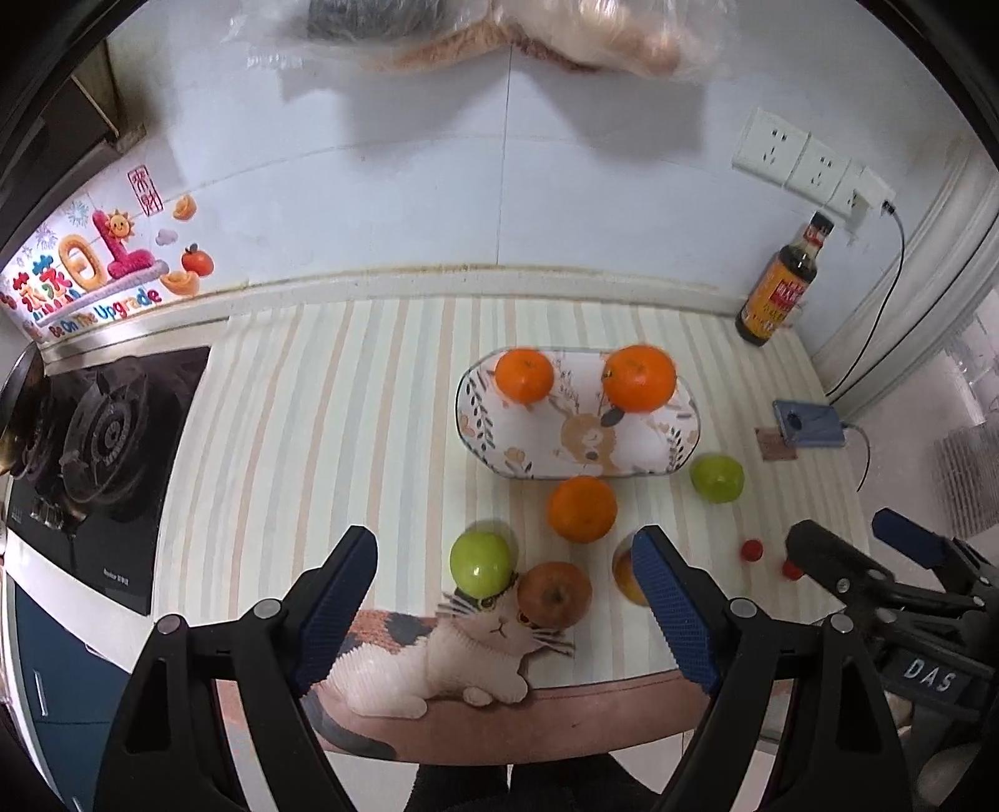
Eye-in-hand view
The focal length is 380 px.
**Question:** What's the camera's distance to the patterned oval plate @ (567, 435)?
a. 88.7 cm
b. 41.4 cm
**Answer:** b

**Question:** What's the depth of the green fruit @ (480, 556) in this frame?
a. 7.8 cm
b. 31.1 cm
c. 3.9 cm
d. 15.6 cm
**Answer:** b

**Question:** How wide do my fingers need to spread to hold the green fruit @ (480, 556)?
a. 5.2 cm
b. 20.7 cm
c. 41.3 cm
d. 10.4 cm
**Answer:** a

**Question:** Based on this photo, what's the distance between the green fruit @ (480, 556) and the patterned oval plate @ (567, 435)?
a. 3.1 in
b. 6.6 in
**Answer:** b

